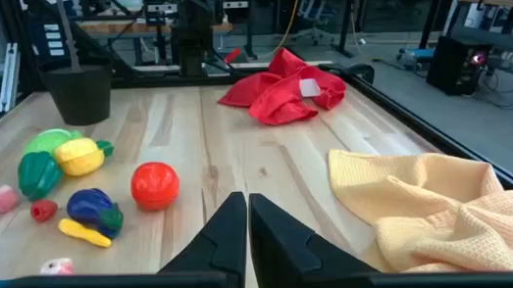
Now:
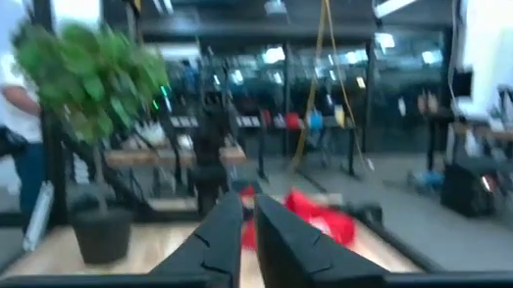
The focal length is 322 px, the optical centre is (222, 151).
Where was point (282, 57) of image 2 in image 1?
out of view
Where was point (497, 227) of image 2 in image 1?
[475, 103]
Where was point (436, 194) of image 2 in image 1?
[424, 72]
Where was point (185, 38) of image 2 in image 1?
out of view
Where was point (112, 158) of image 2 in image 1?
[85, 25]
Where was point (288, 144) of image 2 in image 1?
[279, 20]
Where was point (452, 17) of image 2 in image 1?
out of view
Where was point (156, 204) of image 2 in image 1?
[136, 67]
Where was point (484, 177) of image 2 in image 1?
[475, 53]
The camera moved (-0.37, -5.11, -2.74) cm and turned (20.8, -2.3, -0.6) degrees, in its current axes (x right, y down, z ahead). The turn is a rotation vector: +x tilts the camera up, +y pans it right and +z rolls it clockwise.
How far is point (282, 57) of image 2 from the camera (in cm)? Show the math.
In image 1: out of view, so can't triangulate
Depth ≈ 486.7 cm
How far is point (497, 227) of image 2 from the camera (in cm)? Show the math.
In image 1: (475, 103)
Lens distortion: small
Without the rotation = (475, 103) rotated by (-20.8, 2.3, 0.6) degrees = (500, 225)
Disparity in x = 500 - 497 = 3 px, too small to triangulate
Depth ≈ 282.8 cm
